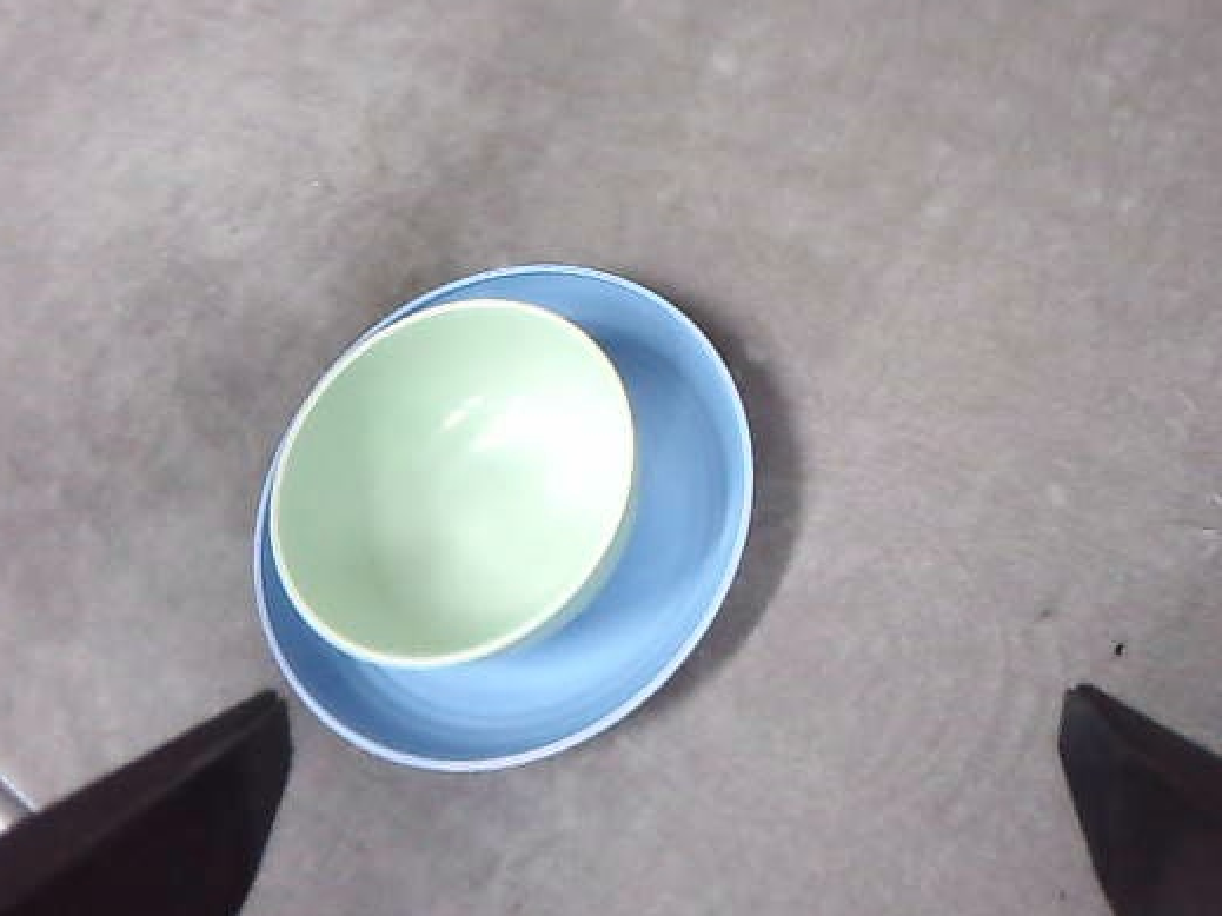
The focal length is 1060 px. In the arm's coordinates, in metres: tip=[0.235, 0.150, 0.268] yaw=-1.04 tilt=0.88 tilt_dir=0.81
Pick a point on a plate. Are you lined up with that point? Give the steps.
Plate: at (693, 474)
Where the gripper would land if it went straight down: (917, 896)
Error right in the image ~ -0.067 m
Error up in the image ~ 0.147 m
Image right, in the arm's axes = (cos(yaw), sin(yaw)) = (cos(-1.04), sin(-1.04)) = (0.506, -0.862)
Image up, in the arm's axes = (-sin(yaw), cos(yaw)) = (0.862, 0.506)
Move = error right * image right + error up * image up = -0.067 * (0.506, -0.862) + 0.147 * (0.862, 0.506) = (0.093, 0.132) m
Target = tip + move = (0.235, 0.150) + (0.093, 0.132) = (0.328, 0.282) m
Length of the move = sqrt(0.093**2 + 0.132**2) = 0.161 m
Lined up (within 0.02 m)? 0.161 >= 0.02, so no
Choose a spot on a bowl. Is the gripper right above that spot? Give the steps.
Bowl: at (450, 479)
Where the gripper would land if it went straight down: (917, 896)
Error right in the image ~ -0.164 m
Error up in the image ~ 0.154 m
Image right, in the arm's axes = (cos(yaw), sin(yaw)) = (cos(-1.04), sin(-1.04)) = (0.506, -0.862)
Image up, in the arm's axes = (-sin(yaw), cos(yaw)) = (0.862, 0.506)
Move = error right * image right + error up * image up = -0.164 * (0.506, -0.862) + 0.154 * (0.862, 0.506) = (0.050, 0.219) m
Target = tip + move = (0.235, 0.150) + (0.050, 0.219) = (0.285, 0.369) m
Length of the move = sqrt(0.050**2 + 0.219**2) = 0.225 m
Lined up (within 0.02 m)? 0.225 >= 0.02, so no
